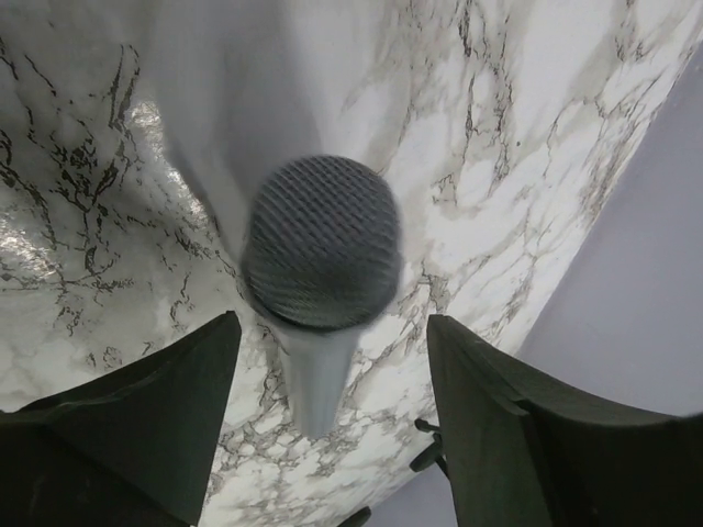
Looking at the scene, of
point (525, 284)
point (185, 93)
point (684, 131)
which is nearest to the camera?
point (185, 93)

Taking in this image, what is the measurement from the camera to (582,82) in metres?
0.224

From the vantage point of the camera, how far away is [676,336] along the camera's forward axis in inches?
16.33

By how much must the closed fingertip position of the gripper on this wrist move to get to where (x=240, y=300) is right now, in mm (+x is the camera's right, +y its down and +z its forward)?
(-43, -5, 37)

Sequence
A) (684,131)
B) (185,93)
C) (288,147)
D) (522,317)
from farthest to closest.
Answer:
(522,317) > (684,131) > (288,147) > (185,93)

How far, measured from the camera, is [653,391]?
1.561ft

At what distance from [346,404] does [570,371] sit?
0.378m

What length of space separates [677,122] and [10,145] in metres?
0.398

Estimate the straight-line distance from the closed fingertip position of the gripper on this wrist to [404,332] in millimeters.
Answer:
183

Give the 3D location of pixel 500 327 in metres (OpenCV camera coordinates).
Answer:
(0.165, 0.067, 0.485)

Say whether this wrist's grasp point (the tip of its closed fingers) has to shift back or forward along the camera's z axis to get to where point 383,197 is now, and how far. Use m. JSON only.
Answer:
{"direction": "back", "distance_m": 0.028}

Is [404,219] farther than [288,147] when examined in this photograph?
Yes

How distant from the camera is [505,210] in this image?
10.93 inches

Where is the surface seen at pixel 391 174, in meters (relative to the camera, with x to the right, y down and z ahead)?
(0.016, -0.041, 0.186)

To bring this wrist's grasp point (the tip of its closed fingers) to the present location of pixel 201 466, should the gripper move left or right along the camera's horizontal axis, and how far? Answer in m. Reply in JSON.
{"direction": "left", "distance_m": 0.033}

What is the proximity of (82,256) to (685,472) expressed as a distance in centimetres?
14.6

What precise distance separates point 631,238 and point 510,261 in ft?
0.480

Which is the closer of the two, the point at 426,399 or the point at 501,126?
the point at 501,126

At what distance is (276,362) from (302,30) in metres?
0.175

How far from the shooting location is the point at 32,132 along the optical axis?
0.327 feet

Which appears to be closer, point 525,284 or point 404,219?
point 404,219

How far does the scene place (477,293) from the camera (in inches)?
14.12

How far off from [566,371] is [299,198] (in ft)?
1.952

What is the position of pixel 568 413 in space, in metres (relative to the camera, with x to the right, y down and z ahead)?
(0.031, 0.021, 0.063)

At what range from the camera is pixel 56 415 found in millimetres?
63

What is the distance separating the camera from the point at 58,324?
0.141 meters

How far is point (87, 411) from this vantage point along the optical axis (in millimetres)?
67
